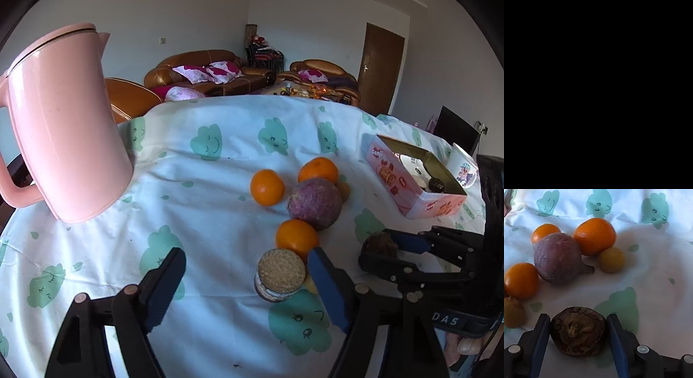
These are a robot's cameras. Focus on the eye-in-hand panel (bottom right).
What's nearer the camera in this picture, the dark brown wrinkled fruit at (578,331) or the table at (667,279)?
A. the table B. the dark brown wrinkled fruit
B
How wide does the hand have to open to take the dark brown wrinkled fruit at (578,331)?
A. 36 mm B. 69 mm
A
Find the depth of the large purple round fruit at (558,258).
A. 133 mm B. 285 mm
A
